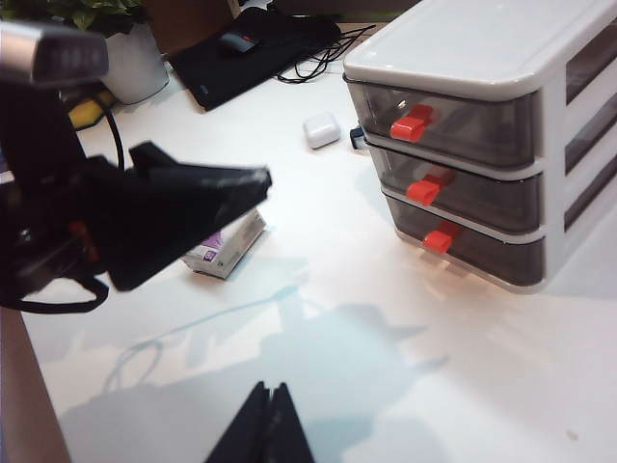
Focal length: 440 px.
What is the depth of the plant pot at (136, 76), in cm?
84.9
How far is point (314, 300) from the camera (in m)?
0.365
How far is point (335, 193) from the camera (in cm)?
46.4
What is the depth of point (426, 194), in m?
0.290
